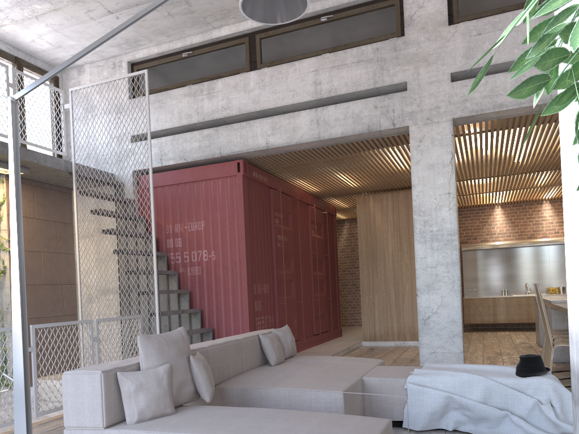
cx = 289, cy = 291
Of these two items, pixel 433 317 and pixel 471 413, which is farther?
pixel 433 317

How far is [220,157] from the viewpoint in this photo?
24.0 feet

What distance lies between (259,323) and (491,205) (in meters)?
8.43

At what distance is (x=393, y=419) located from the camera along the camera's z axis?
429 cm

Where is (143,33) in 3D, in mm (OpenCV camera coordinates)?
(-2154, -3805, 7308)

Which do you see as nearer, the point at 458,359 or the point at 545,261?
the point at 458,359

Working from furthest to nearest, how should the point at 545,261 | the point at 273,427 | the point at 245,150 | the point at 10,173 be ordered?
1. the point at 545,261
2. the point at 245,150
3. the point at 10,173
4. the point at 273,427

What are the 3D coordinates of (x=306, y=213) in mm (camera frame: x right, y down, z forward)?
(345, -1558, 9928)

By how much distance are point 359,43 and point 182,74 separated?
9.13 ft

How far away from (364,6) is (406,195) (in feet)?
14.0

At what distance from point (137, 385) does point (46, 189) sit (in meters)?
5.83

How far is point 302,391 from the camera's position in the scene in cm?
394

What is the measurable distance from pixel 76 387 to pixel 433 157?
4929 mm

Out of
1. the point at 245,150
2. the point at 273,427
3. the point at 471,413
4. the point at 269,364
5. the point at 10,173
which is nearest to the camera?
the point at 273,427

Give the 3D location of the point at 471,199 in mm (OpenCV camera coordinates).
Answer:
(4422, -2237, 12061)

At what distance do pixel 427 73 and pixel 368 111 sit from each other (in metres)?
0.83

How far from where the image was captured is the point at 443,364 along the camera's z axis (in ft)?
14.6

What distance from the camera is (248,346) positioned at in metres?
4.88

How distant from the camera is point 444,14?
6.09m

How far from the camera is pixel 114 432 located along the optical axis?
118 inches

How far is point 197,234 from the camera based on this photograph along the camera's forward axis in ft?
24.9

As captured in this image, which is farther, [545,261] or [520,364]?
[545,261]

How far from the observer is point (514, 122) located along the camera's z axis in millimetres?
6487
